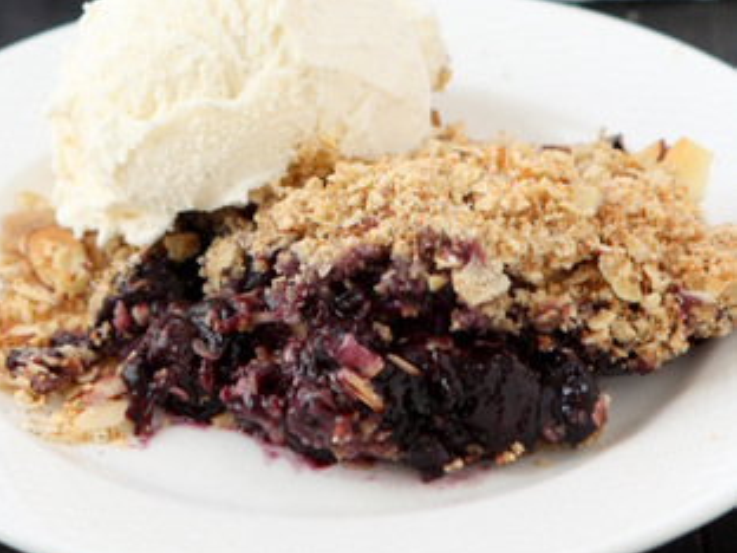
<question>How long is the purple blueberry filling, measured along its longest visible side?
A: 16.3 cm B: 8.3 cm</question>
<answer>B</answer>
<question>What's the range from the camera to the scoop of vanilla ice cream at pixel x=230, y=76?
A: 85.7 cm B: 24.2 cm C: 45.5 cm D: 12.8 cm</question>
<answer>C</answer>
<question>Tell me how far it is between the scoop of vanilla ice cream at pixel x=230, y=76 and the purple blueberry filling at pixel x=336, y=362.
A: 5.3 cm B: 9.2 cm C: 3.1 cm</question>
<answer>A</answer>
